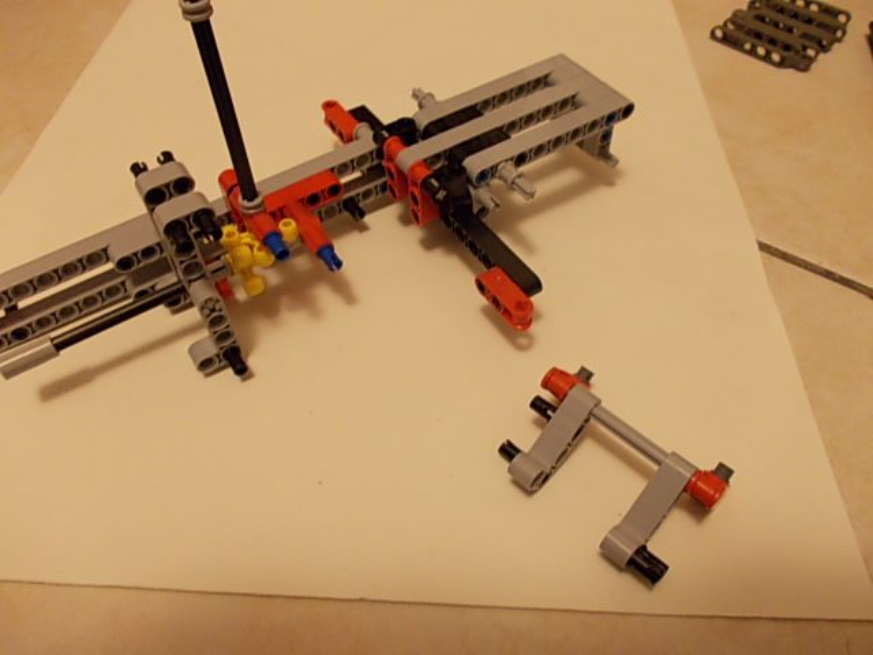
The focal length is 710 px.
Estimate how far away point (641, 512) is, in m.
0.190
